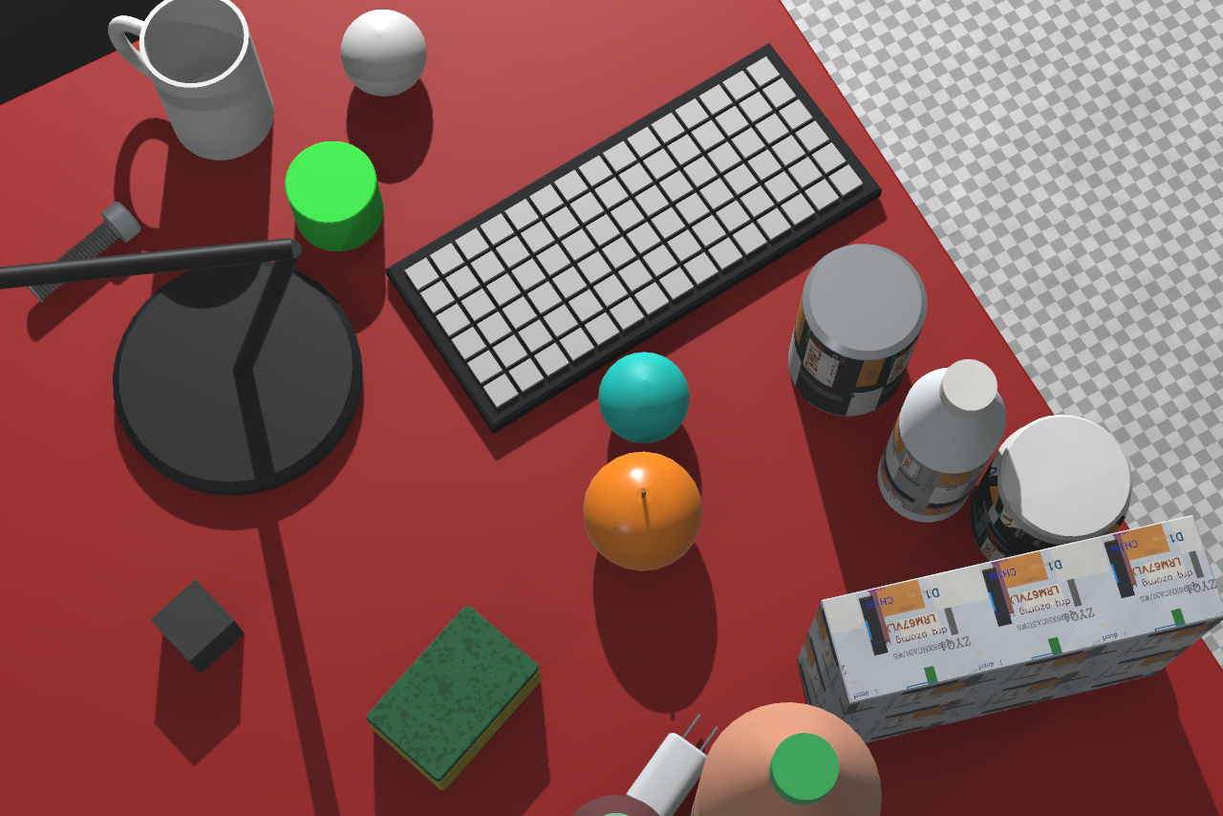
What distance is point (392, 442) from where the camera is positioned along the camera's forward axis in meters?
1.290

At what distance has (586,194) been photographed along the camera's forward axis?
132.8 centimetres

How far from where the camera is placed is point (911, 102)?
87.84 inches

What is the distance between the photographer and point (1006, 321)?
2.147 meters

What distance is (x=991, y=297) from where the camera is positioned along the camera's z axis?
2.156 m

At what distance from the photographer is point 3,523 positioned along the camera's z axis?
1272 mm

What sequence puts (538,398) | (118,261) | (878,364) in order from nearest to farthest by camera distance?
(118,261), (878,364), (538,398)

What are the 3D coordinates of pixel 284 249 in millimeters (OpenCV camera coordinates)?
(-181, -87, 1128)

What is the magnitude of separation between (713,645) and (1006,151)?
1115mm

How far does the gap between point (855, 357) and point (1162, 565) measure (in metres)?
0.213

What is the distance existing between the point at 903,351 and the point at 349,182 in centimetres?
37.0

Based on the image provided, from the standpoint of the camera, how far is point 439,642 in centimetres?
120.8

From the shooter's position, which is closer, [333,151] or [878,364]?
[878,364]

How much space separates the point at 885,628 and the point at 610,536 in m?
0.196

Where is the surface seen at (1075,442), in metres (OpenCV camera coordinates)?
(0.270, 0.020, 1.189)

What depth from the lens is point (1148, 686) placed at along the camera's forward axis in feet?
4.064
